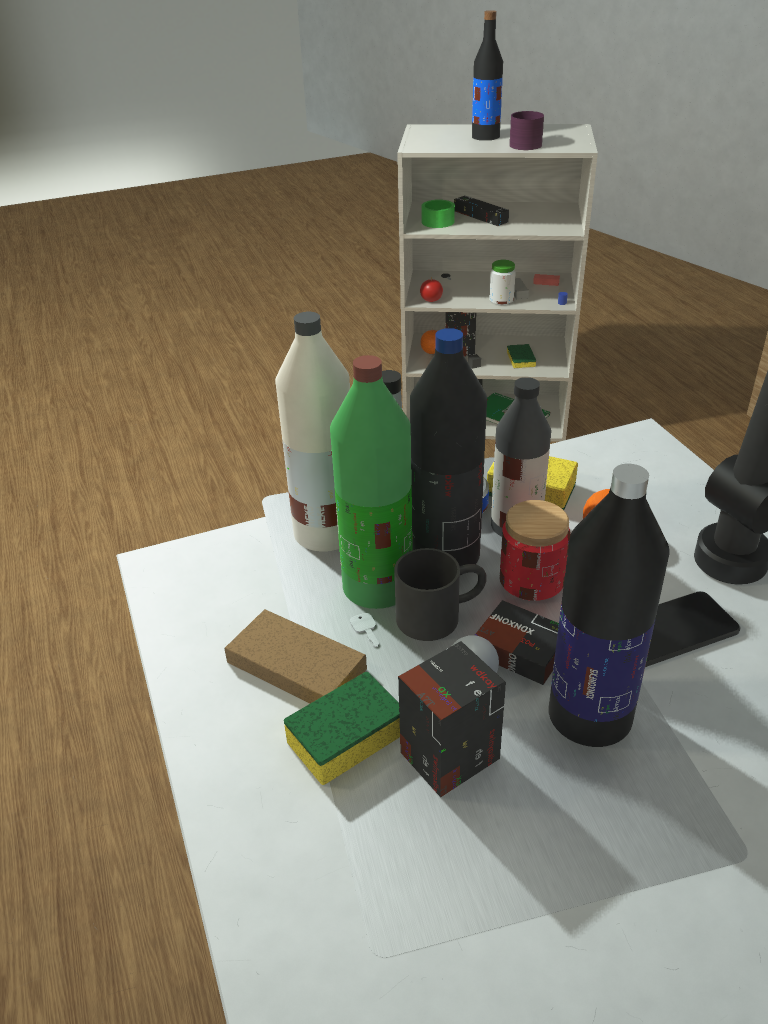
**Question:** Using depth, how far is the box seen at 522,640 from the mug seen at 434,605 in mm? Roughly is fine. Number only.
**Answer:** 105

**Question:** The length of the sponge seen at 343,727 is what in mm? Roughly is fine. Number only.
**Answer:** 113

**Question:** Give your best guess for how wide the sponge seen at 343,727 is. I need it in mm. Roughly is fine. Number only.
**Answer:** 76

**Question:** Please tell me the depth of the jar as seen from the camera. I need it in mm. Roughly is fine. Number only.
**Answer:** 1034

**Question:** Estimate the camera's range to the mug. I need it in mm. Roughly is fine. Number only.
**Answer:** 1006

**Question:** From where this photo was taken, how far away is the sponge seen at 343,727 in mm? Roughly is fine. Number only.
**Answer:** 897

